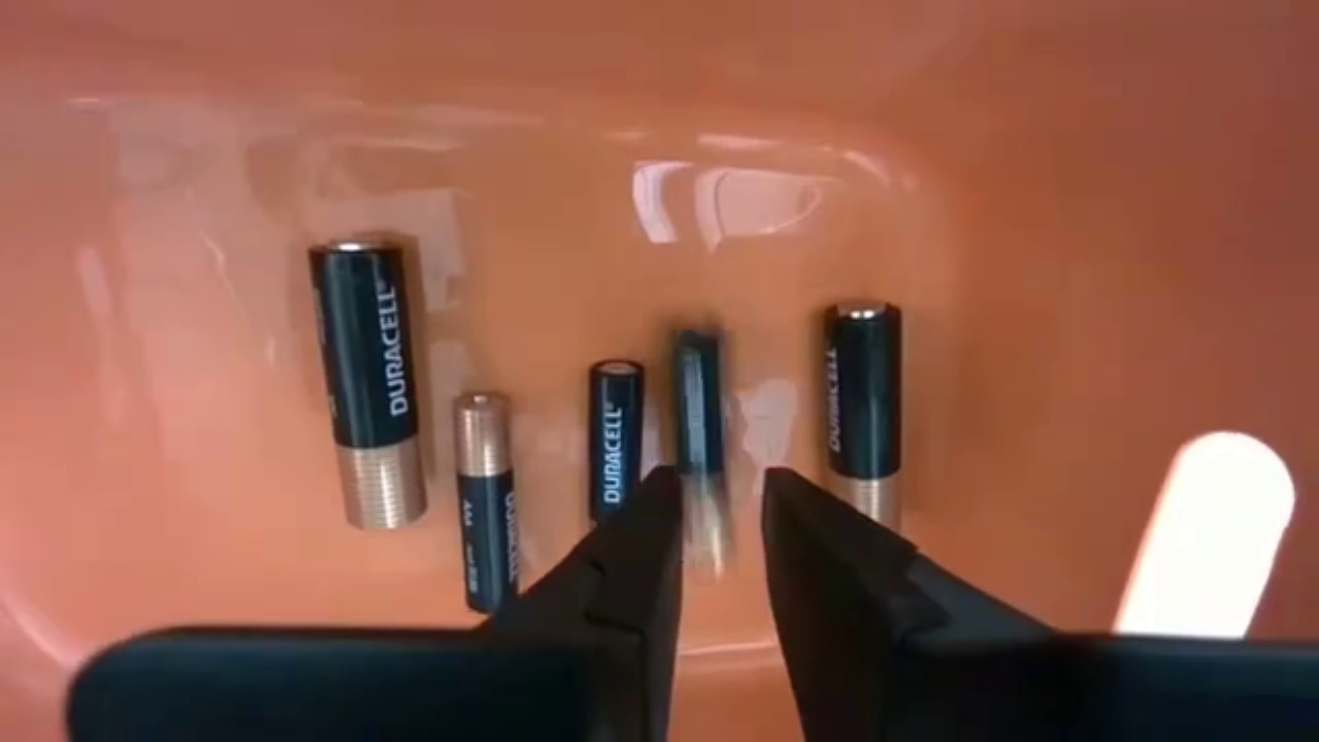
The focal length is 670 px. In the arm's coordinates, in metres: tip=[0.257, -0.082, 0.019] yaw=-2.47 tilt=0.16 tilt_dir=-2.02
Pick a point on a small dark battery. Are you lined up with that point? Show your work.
Small dark battery: at (615, 405)
Going straight down, the gripper lands at: (702, 438)
Error right in the picture ≈ -0.017 m
Error up in the picture ≈ 0.008 m
Picture right, in the arm's axes = (cos(yaw), sin(yaw)) = (cos(-2.47), sin(-2.47)) = (-0.783, -0.622)
Picture up, in the arm's axes = (-sin(yaw), cos(yaw)) = (0.622, -0.783)
Move = error right × picture right + error up × picture up = -0.017 × (-0.783, -0.622) + 0.008 × (0.622, -0.783) = (0.018, 0.004) m
Goal = tip + move = (0.257, -0.082) + (0.018, 0.004) = (0.275, -0.078) m
Length of the move = √(0.018² + 0.004²) = 0.018 m
Lined up (within 0.02 m)? 0.018 < 0.02, so yes
